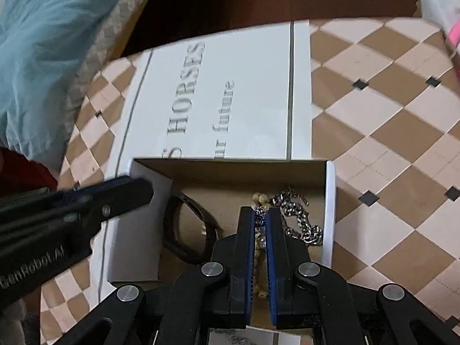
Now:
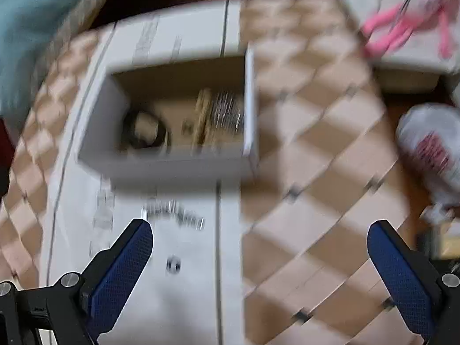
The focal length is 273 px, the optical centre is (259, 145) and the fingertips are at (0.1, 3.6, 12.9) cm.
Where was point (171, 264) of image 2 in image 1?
out of view
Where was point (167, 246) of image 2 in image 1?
out of view
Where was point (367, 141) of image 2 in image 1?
out of view
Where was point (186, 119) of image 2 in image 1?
[241, 219]
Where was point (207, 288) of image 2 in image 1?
out of view
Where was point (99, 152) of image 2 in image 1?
[133, 274]
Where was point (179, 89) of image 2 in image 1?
[231, 178]
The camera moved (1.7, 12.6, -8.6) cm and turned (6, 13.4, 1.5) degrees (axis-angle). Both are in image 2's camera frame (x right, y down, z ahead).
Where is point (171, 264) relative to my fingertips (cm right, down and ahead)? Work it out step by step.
Match in image 1: out of view, so can't triangulate
Estimated depth ≈ 24.2 cm
Right of the camera ≈ -8.7 cm
Down from the camera ≈ 11.7 cm
From the fingertips = (right, down, depth) − fingertips = (-8.7, 11.7, 24.2) − (0.1, 3.6, 12.9) = (-8.8, 8.1, 11.3) cm
Would the fingertips close on that exact spot? no
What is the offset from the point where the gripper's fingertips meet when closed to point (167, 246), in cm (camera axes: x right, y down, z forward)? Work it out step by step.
Match in image 1: out of view, so can't triangulate
Estimated depth ≈ 25.0 cm
Right of the camera ≈ -9.2 cm
Down from the camera ≈ 10.1 cm
From the fingertips = (right, down, depth) − fingertips = (-9.2, 10.1, 25.0) − (0.1, 3.6, 12.9) = (-9.3, 6.5, 12.1) cm
Would the fingertips close on that exact spot? no
